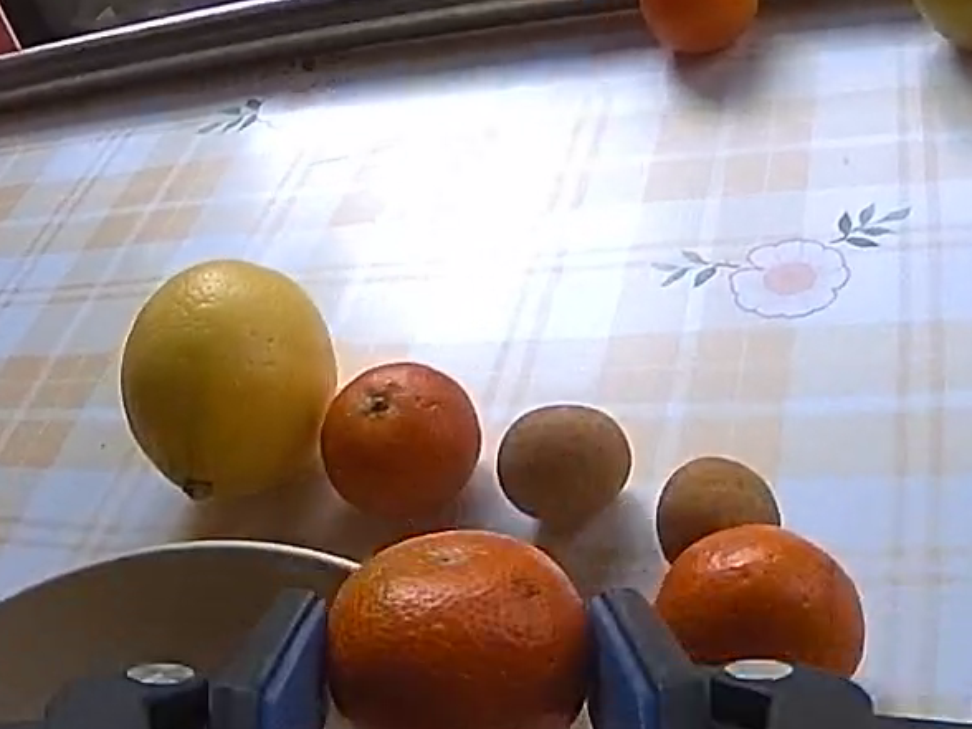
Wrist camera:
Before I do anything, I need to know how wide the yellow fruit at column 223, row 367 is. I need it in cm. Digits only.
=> 5.3
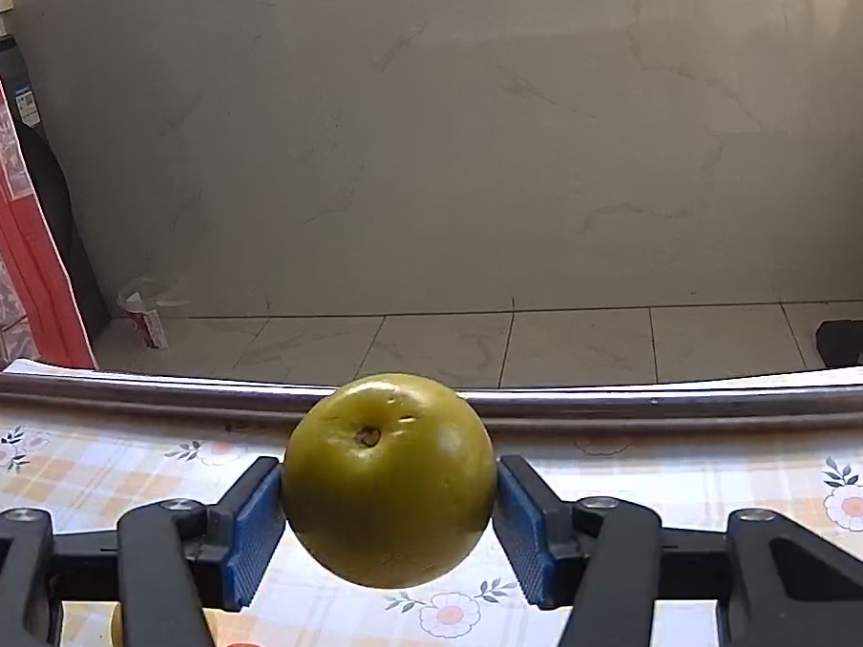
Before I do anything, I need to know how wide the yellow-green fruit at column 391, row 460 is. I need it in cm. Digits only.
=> 3.9
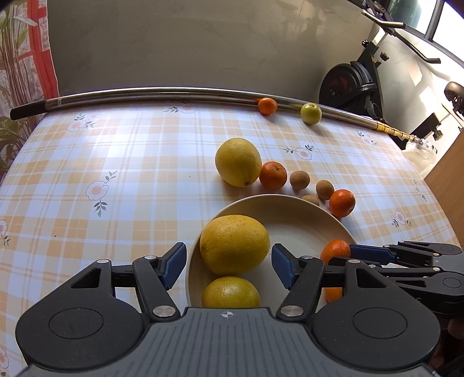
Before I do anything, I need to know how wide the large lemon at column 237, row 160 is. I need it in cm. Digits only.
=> 5.3
